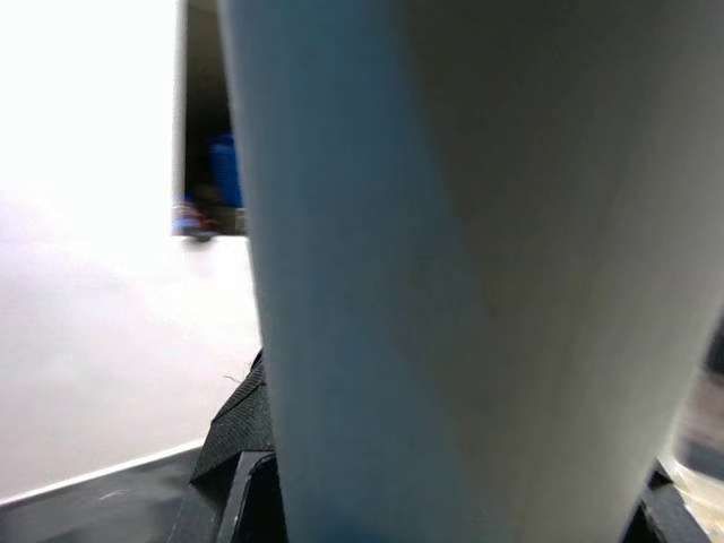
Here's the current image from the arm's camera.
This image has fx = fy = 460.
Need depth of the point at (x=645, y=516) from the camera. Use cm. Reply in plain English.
The depth is 6.2 cm.

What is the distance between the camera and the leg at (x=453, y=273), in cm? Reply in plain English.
4.3 cm from the camera.

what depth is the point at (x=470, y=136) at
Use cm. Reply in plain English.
It's 3.9 cm away.

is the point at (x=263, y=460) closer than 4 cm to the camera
nope

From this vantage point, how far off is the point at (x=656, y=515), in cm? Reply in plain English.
6.1 cm or so.

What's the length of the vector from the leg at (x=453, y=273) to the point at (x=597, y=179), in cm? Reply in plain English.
1.5 cm

